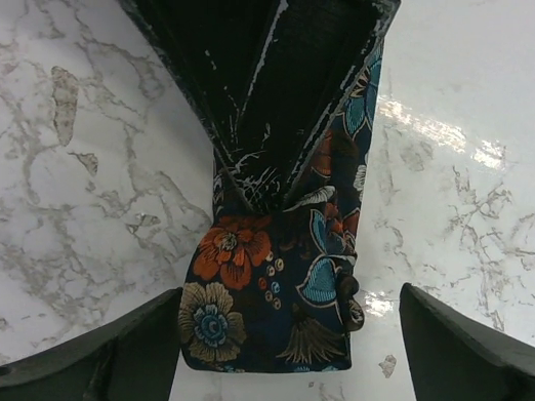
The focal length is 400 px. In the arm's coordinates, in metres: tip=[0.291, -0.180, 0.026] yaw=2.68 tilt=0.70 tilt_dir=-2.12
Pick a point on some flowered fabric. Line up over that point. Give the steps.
Flowered fabric: pixel (271, 307)
Where the gripper would land: (291, 296)
Offset right in the picture ≈ -0.008 m
Offset up in the picture ≈ 0.009 m (measured in the arm's xy plane; from this camera angle, the point appears below the landing spot)
Picture right, in the arm's axes = (cos(yaw), sin(yaw)) = (cos(2.68), sin(2.68)) = (-0.895, 0.445)
Picture up, in the arm's axes = (-sin(yaw), cos(yaw)) = (-0.445, -0.895)
Move = offset right × picture right + offset up × picture up = -0.008 × (-0.895, 0.445) + 0.009 × (-0.445, -0.895) = (0.003, -0.012) m
Goal = tip + move = (0.291, -0.180) + (0.003, -0.012) = (0.294, -0.192) m
Distance to move = √(0.003² + (-0.012)²) = 0.012 m
Lined up to begin with (within 0.02 m)? 0.012 < 0.02, so yes
